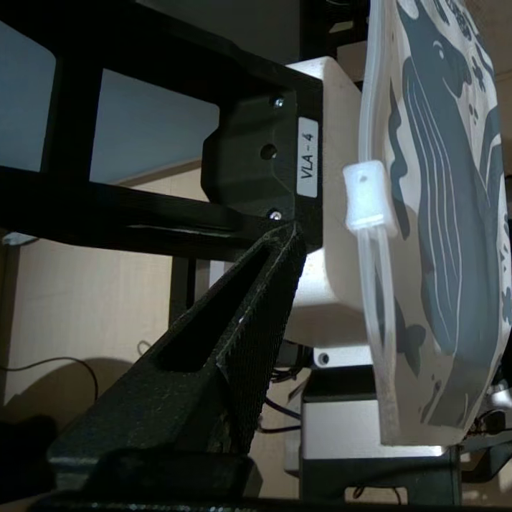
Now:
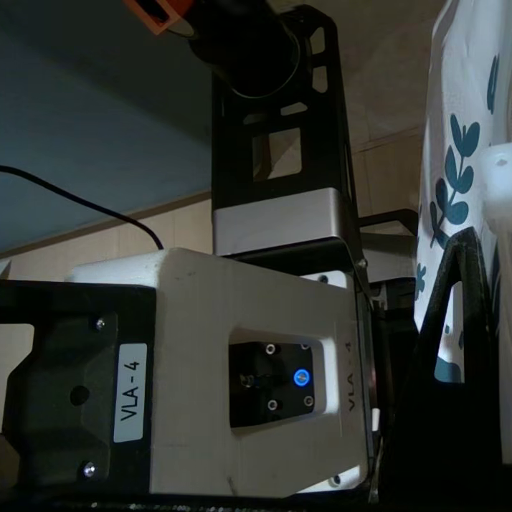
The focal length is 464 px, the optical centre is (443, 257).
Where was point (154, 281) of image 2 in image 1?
[321, 77]
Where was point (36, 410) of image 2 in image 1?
[229, 167]
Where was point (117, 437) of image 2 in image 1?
[299, 190]
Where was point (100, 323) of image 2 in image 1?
[278, 102]
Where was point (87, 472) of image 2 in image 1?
[273, 217]
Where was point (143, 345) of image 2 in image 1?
[315, 123]
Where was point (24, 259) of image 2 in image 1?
hidden
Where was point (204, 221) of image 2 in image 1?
hidden
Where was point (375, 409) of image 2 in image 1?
hidden
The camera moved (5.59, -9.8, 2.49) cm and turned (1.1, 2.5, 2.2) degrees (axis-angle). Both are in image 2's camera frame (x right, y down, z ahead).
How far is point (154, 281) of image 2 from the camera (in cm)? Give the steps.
In image 1: (321, 77)
Lens distortion: small
Without the rotation = (321, 77) rotated by (-1.1, -2.5, -2.2) degrees = (293, 90)
Disparity in y = 90 - 281 = -191 px
Pixels from centre = 90 - 257 = -167 px
Depth = (focal length * move down - pixels from centre * move ahead) / disparity = (464 * (-9.8) - (-167) * 2.49) / (-191) = (-4547.2 - (-415.83)) / (-191) = -4131.37 / (-191) = 21.6 cm
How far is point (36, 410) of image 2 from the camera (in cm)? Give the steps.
In image 1: (229, 167)
Lens distortion: small
Without the rotation = (229, 167) rotated by (-1.1, -2.5, -2.2) degrees = (201, 183)
Disparity in y = 183 - 410 = -227 px
Pixels from centre = 183 - 257 = -74 px
Depth = (focal length * move down - pixels from centre * move ahead) / disparity = (464 * (-9.8) - (-74) * 2.49) / (-227) = (-4547.2 - (-184.26)) / (-227) = -4362.94 / (-227) = 19.2 cm
